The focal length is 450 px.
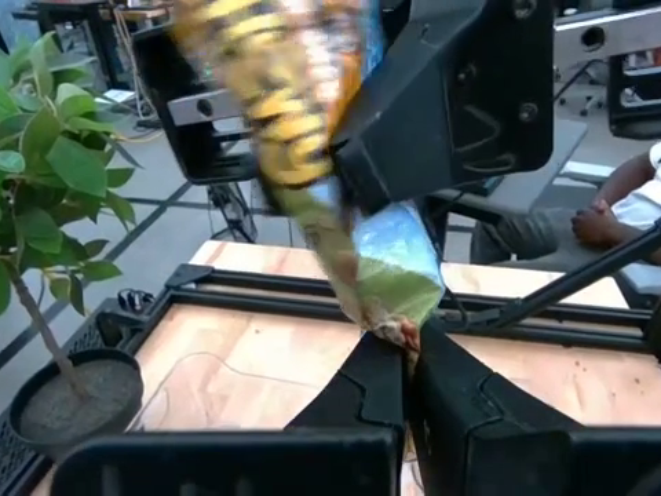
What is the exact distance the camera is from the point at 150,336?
678mm

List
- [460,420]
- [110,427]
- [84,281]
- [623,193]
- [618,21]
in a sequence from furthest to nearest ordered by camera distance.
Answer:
[623,193], [110,427], [84,281], [618,21], [460,420]

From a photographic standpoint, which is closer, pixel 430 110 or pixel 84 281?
pixel 430 110

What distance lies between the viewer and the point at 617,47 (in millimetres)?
125

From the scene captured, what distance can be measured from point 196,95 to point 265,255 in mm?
685

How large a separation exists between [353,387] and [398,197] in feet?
0.13

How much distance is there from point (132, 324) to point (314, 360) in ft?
0.92

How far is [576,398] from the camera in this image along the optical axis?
553 millimetres

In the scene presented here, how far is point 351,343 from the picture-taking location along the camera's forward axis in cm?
65.5

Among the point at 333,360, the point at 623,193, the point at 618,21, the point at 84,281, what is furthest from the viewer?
the point at 623,193

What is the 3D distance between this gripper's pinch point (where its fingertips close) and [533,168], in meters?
0.07

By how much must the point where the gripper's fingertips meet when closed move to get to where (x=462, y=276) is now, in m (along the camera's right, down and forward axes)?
(0.215, 0.029, 0.662)

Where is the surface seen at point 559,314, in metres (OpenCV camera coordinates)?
(0.353, 0.103, 0.665)

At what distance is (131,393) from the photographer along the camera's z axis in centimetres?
48.0

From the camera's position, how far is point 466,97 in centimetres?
12.3

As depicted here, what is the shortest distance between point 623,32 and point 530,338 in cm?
59.1

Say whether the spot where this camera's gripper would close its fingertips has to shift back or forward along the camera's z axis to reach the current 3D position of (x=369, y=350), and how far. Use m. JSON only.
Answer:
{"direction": "back", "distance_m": 0.024}

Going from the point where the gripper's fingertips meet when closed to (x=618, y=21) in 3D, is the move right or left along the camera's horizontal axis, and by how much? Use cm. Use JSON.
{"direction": "right", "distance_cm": 6.6}

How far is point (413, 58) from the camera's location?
0.10m

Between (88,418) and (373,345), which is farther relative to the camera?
(88,418)

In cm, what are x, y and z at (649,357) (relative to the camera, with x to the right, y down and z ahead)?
(45.5, 15.6, 60.6)

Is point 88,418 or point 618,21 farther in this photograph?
point 88,418

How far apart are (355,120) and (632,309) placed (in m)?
0.76

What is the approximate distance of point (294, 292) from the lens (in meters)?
0.74

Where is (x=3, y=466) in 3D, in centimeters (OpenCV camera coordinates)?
(-35.0, 23.4, 48.9)

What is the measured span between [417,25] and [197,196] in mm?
3032

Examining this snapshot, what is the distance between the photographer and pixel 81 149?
283mm
